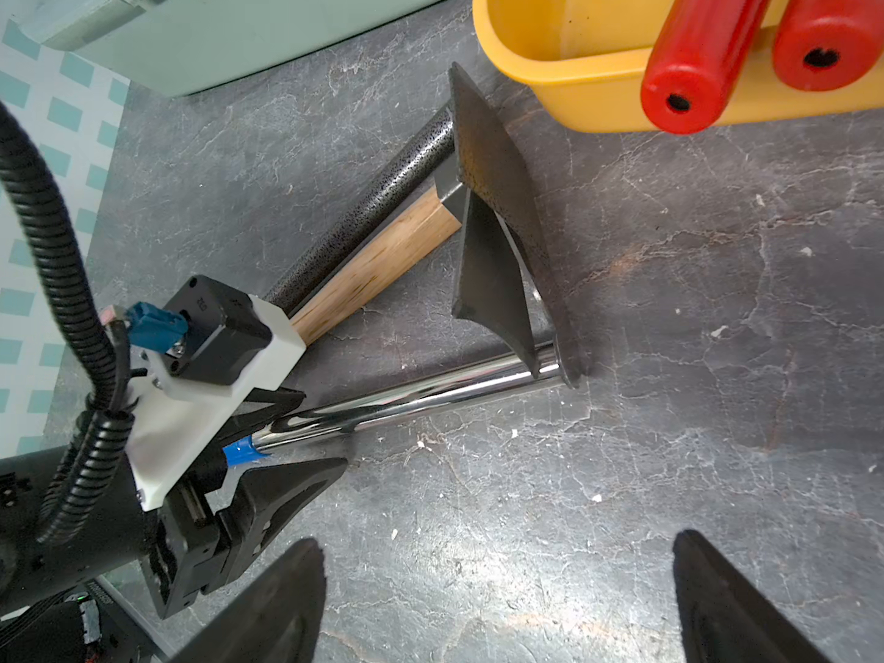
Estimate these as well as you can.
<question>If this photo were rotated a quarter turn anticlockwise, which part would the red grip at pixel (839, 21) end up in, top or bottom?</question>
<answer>Top.</answer>
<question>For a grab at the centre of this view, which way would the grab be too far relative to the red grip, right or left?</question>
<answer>Left.</answer>
